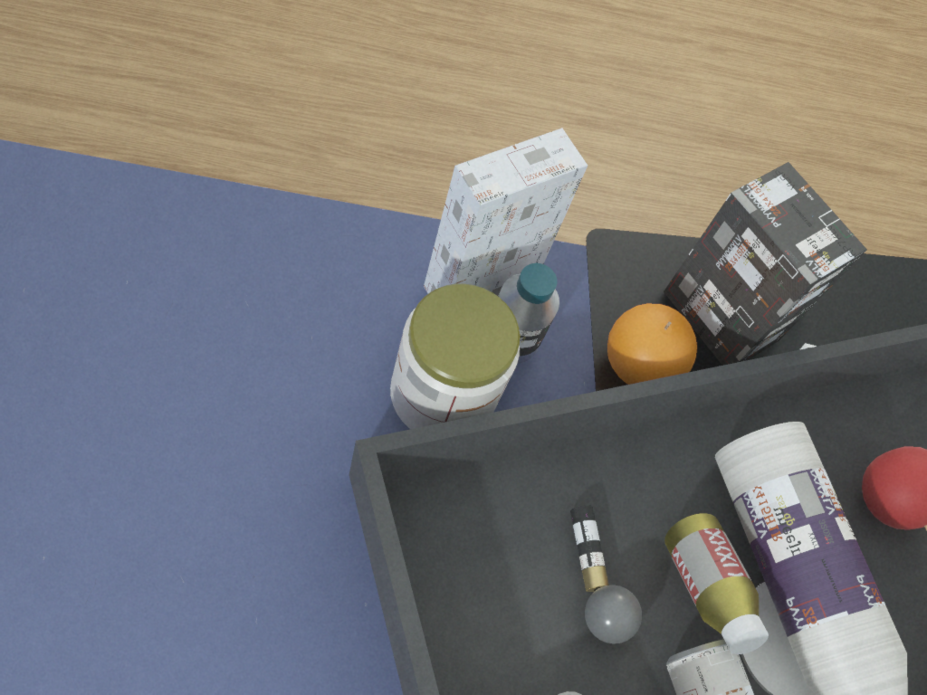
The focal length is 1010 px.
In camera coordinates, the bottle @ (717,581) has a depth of 74 centimetres.
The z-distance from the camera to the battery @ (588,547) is 79 centimetres.
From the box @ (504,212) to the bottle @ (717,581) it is 31 centimetres.
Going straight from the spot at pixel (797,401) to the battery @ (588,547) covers 25 centimetres.
